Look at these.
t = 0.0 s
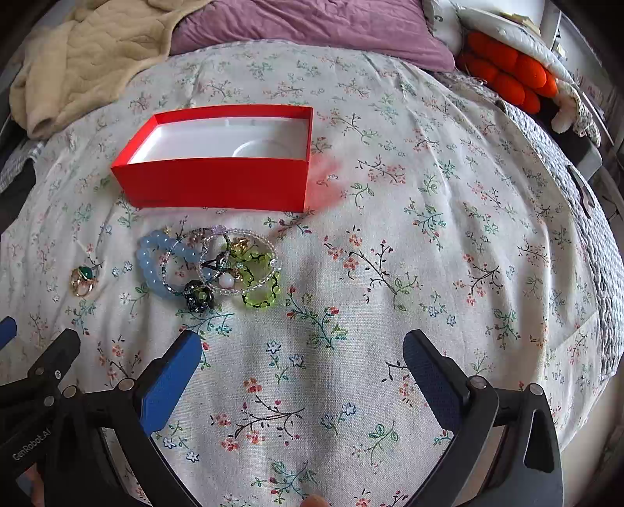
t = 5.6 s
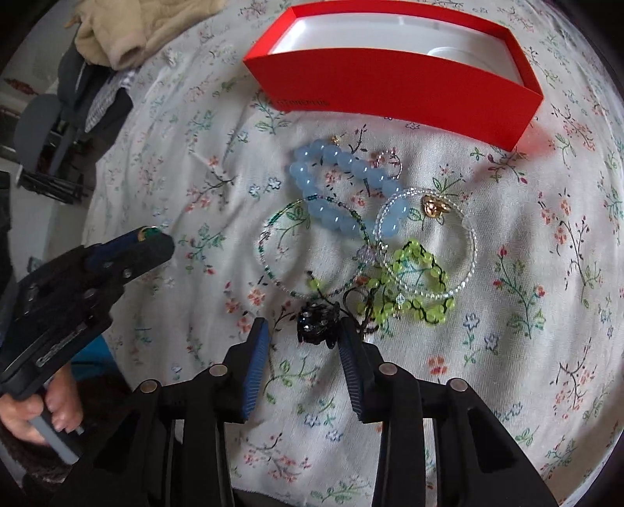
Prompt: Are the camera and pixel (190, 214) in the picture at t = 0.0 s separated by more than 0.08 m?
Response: Yes.

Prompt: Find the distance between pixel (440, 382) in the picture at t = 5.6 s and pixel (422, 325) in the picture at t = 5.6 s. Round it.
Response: Approx. 0.04 m.

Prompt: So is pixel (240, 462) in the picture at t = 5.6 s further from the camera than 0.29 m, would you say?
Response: No.

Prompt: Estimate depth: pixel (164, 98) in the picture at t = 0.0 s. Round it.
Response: Approx. 0.29 m.

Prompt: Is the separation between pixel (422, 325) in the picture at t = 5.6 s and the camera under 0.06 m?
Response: No.

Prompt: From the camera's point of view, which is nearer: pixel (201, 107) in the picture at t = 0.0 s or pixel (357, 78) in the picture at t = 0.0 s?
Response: Pixel (201, 107) in the picture at t = 0.0 s.

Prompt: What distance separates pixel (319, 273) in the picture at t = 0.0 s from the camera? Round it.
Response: Approx. 0.18 m.

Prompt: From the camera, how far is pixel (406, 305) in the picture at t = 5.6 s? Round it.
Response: Approx. 0.12 m.

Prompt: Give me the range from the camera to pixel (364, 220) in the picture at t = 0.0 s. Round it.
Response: Approx. 0.20 m.

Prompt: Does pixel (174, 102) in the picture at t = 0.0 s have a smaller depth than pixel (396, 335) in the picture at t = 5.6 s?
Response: No.

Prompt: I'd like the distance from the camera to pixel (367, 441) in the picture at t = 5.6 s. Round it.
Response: Approx. 0.11 m.

